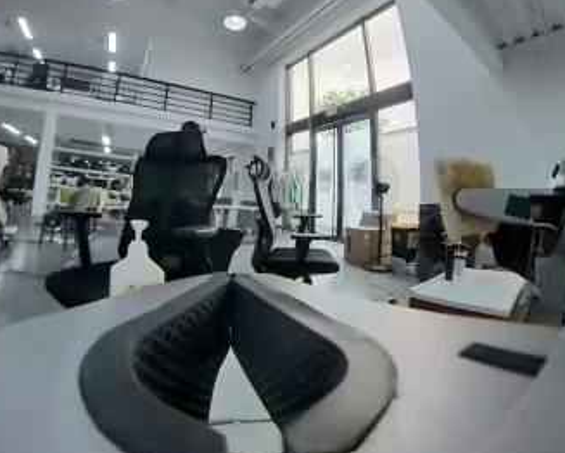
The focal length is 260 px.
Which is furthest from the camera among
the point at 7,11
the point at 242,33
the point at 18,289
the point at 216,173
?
the point at 242,33

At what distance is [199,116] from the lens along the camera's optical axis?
5.379 metres

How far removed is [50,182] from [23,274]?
124.96 inches

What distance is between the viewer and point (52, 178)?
3.791m

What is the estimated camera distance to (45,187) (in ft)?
12.113

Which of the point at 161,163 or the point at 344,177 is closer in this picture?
the point at 161,163

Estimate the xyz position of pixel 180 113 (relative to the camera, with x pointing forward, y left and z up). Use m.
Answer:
(5.088, 2.247, 2.461)

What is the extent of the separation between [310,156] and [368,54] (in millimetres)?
2270

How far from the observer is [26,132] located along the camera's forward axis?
3.411m

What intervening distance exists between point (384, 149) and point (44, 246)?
16.609 ft

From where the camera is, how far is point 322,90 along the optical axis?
4942mm

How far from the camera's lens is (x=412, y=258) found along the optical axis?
3.252 m

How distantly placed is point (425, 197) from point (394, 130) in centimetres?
118.7

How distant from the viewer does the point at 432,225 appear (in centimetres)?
272.9

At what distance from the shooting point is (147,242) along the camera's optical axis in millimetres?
1143

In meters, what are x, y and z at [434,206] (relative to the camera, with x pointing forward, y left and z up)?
(2.697, -1.609, 0.138)

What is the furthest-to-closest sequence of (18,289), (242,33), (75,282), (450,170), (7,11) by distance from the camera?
(242,33) > (7,11) > (18,289) > (75,282) > (450,170)

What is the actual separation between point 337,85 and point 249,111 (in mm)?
2488

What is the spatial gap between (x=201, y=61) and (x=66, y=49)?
10.233ft

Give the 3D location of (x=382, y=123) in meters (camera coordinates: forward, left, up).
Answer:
(3.976, -1.681, 1.571)

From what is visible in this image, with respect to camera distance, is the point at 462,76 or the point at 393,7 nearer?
the point at 462,76

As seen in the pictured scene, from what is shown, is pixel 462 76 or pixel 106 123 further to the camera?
pixel 106 123

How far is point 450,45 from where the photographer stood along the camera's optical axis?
2.707m
